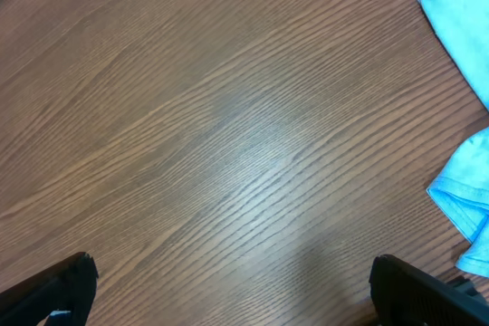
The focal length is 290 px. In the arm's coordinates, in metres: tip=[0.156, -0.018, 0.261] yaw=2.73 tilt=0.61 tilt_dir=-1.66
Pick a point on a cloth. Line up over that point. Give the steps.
Cloth: at (475, 190)
Going straight down, the gripper lands at: (281, 223)
Gap right in the image ~ 0.202 m
Gap up in the image ~ 0.037 m
Image right, in the arm's axes = (cos(yaw), sin(yaw)) = (cos(2.73), sin(2.73)) = (-0.916, 0.400)
Image up, in the arm's axes = (-sin(yaw), cos(yaw)) = (-0.400, -0.916)
Move = gap right * image right + gap up * image up = 0.202 * (-0.916, 0.400) + 0.037 * (-0.400, -0.916) = (-0.200, 0.047) m
Goal = tip + move = (0.156, -0.018) + (-0.200, 0.047) = (-0.044, 0.029) m
Length of the move = sqrt((-0.200)**2 + 0.047**2) = 0.205 m
Lined up to begin with (within 0.02 m)? 0.205 >= 0.02, so no
